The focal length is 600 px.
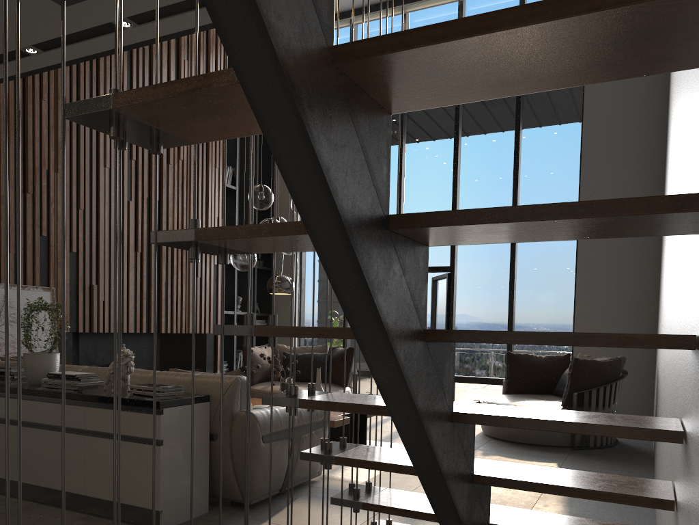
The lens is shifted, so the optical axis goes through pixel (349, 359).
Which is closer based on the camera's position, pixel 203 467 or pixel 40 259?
pixel 203 467

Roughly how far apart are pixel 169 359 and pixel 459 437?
6.97 meters

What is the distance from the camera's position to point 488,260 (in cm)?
850

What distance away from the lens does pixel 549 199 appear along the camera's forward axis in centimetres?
810

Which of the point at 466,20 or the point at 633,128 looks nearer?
the point at 466,20

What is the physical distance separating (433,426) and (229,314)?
7799 millimetres

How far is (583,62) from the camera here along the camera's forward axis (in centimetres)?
92

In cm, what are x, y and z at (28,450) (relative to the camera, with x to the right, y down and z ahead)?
(-197, 55, 366)

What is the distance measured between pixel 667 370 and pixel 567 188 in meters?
5.86

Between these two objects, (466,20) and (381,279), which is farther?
(381,279)

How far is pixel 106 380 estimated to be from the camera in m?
3.60

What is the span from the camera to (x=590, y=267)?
7647 millimetres

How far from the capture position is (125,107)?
45.6 inches

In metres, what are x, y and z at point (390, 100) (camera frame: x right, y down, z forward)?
(0.08, -0.47, 1.09)

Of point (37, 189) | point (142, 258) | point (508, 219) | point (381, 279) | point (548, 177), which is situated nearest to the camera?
point (508, 219)

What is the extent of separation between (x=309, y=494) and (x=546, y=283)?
691 cm

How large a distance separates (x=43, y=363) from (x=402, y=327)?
128 inches

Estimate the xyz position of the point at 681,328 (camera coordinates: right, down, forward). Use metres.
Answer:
(1.00, -0.09, 1.79)

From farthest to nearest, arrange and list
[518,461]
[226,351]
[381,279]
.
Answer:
[226,351], [518,461], [381,279]

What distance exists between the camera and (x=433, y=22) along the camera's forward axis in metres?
8.74

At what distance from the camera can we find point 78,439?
136 inches

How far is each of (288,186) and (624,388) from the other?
748 cm

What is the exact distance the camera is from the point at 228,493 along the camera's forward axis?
3.60m
